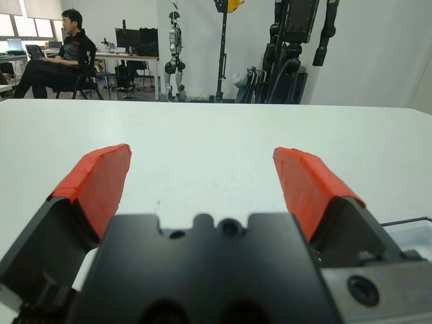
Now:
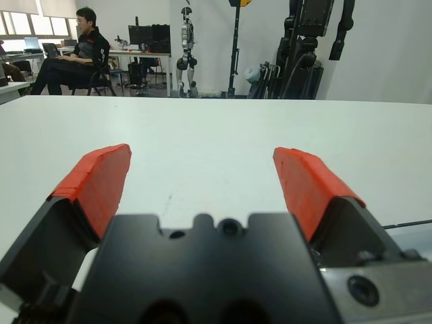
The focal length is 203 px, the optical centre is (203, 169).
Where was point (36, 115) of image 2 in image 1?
[23, 117]
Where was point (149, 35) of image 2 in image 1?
[137, 38]
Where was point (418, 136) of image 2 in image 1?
[398, 138]
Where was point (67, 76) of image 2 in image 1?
[53, 78]
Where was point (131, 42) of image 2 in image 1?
[118, 45]
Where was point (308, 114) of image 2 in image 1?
[295, 117]
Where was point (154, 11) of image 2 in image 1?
[141, 15]
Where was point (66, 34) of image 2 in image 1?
[51, 35]
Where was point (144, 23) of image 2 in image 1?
[132, 27]
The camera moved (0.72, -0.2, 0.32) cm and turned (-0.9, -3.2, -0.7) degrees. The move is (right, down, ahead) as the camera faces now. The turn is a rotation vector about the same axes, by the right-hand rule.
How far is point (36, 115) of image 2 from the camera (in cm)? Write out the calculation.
In image 1: (23, 117)
Lens distortion: small
Without the rotation = (23, 117) rotated by (0.9, 3.2, 0.7) degrees = (42, 114)
Disparity in x = 42 - 36 = 6 px, too small to triangulate
Depth ≈ 44.5 cm
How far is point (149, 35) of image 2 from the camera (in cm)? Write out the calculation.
In image 1: (137, 38)
Lens distortion: small
Without the rotation = (137, 38) rotated by (0.9, 3.2, 0.7) degrees = (150, 35)
Disparity in x = 150 - 149 = 1 px, too small to triangulate
Depth ≈ 343.2 cm
